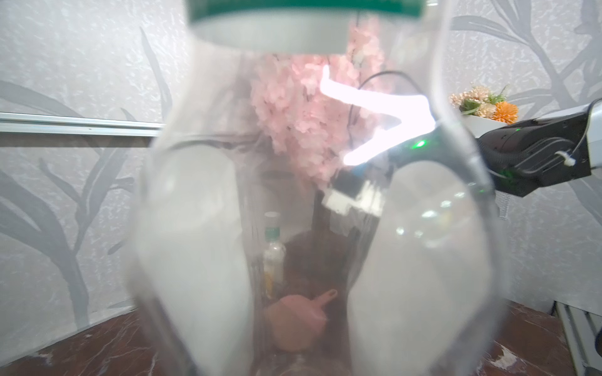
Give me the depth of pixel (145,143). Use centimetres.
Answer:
In camera coordinates, pixel (145,143) has a depth of 50.2 centimeters.
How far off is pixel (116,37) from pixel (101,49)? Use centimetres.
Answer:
In the real scene, pixel (101,49) and pixel (116,37) are separated by 3.8 centimeters, point to point.
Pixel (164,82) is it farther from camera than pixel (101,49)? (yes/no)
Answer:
yes
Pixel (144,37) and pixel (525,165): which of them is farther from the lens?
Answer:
In this photo, of pixel (144,37) and pixel (525,165), the more distant one is pixel (144,37).
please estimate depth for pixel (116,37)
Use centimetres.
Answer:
The camera depth at pixel (116,37) is 44.3 centimeters.
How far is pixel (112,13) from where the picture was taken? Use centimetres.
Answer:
Pixel (112,13) appears at a camera distance of 43.4 centimeters.
